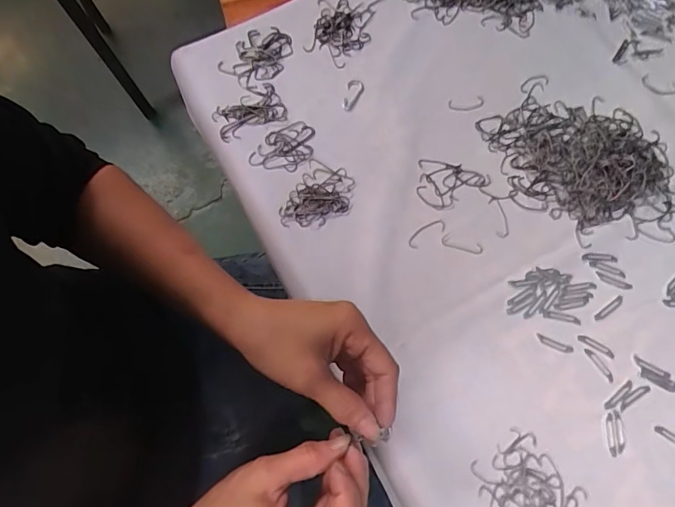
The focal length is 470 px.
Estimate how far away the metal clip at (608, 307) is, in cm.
42.8
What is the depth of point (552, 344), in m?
0.42
